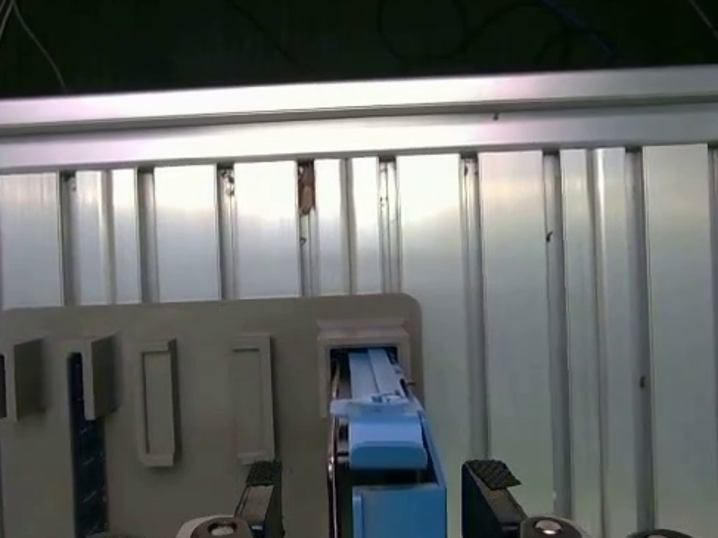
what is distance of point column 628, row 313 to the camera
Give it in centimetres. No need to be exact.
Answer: Around 28 centimetres
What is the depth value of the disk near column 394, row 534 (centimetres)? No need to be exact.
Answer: Around 13 centimetres
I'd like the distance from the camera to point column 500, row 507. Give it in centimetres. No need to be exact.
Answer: Around 12 centimetres
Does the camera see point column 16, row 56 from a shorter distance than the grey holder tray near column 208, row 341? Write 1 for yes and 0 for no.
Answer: 0
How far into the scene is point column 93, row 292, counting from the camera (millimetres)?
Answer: Around 283 millimetres
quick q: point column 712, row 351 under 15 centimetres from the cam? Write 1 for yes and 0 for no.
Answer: 0
